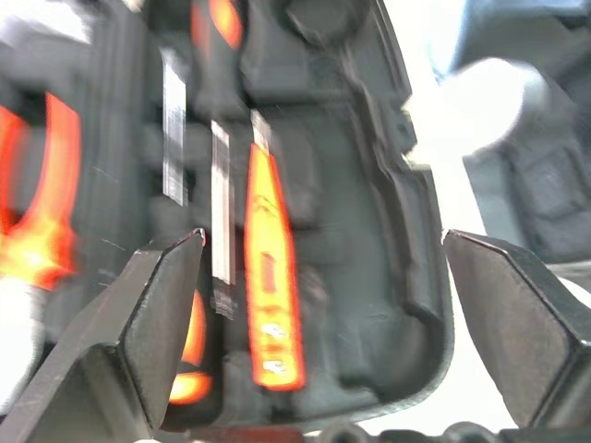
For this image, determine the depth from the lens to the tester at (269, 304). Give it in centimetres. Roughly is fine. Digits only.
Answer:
15
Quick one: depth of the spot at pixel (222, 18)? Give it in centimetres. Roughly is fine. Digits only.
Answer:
19
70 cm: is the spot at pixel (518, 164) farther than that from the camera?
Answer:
no
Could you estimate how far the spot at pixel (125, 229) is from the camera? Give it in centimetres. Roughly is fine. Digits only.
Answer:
15
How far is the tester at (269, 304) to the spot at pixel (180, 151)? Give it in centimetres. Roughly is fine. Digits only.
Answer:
8
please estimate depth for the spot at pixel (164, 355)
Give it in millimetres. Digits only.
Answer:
76
